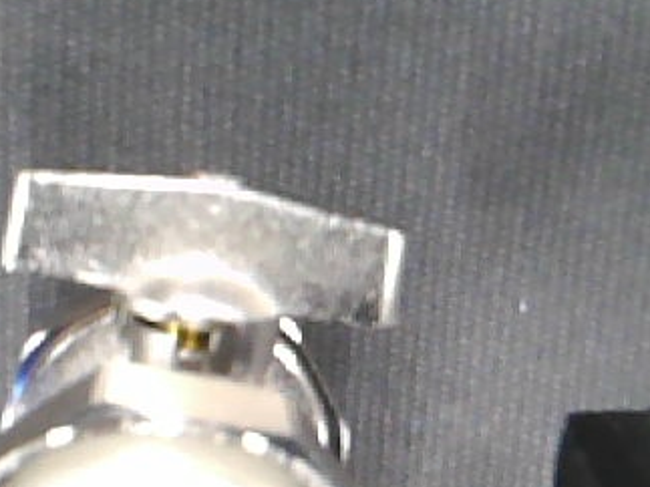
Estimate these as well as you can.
What's the range from the camera to the spot at pixel (602, 312) (m)? Round it. Just the number.
Answer:
0.18
How far are the spot at pixel (296, 141) and the spot at pixel (602, 312) from each other (m)? Round it. Just the number.
Answer:
0.06
Which is more close to camera, the spot at pixel (147, 188) or the spot at pixel (630, 45)?
Answer:
spot at pixel (147, 188)
How far is the spot at pixel (471, 127) located from the spot at pixel (21, 63) (m)? Round it. Just the number.
Answer:
0.08
How far would I have to move to get from the spot at pixel (117, 302) to the spot at pixel (630, 45) in a straight line (m)? Round it. Just the number.
Answer:
0.10
i need the depth for the spot at pixel (471, 127)
I need it in m. Round it. Just the number.
Answer:
0.17
What distance is the spot at pixel (117, 302) from the camera at (m)? Round it. Just the number.
Answer:
0.12
How far away does the spot at pixel (21, 63) sit from the point where this was shot (m)? Round it. Just the number.
Answer:
0.17
